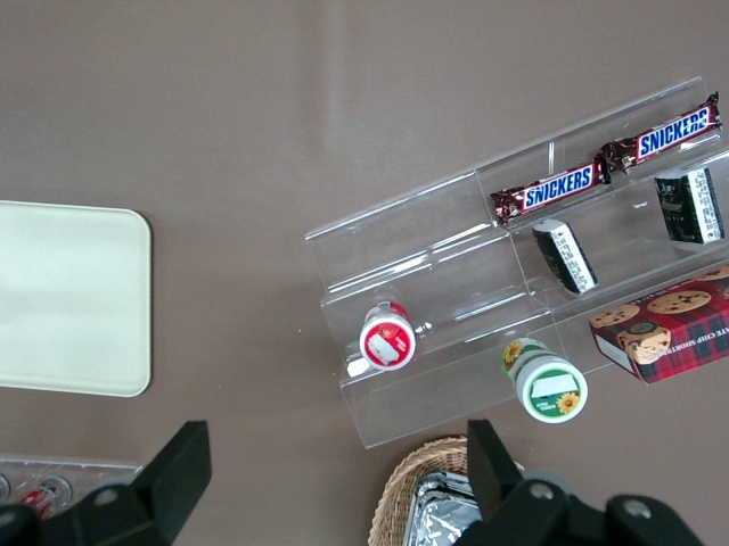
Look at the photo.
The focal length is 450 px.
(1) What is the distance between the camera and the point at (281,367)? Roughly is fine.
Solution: Approximately 608 millimetres.
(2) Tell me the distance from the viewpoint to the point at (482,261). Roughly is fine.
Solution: Approximately 576 millimetres.
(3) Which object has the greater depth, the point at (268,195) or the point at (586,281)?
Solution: The point at (268,195).
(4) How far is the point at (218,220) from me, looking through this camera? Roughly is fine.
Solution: Approximately 585 millimetres.
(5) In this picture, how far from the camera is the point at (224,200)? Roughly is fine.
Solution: Approximately 581 millimetres.
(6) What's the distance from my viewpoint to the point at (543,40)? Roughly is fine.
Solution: Approximately 539 millimetres.
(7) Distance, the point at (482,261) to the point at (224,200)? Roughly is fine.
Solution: Approximately 339 millimetres.
